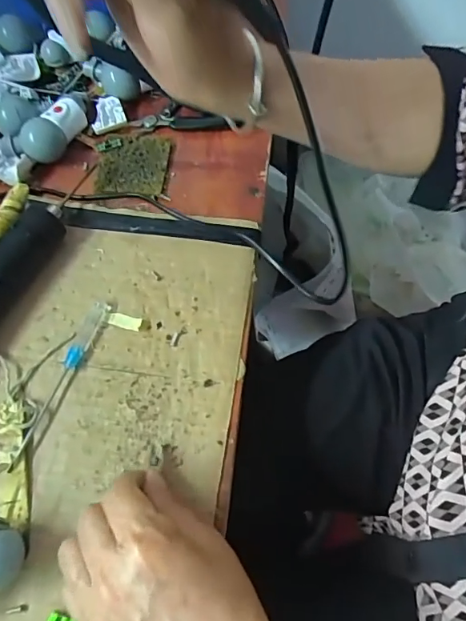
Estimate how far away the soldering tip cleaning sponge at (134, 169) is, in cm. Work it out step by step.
Opposite edges: (98, 165), (169, 165)
Physical size parallel to the image plane ≈ 6.1 cm
Apparent size = 169 − 98 = 71 px
Focal length ≈ 480 px
Depth = focal length × physical size / apparent size = 480 × 6.1 / 71 = 41.2 cm
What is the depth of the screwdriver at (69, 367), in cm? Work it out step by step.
Opposite edges: (106, 303), (9, 467)
Physical size parallel to the image plane ≈ 13.1 cm
Apparent size = √((106 − 9)² + (467 − 303)²) = 191 px
Depth = focal length × physical size / apparent size = 480 × 13.1 / 191 = 32.9 cm
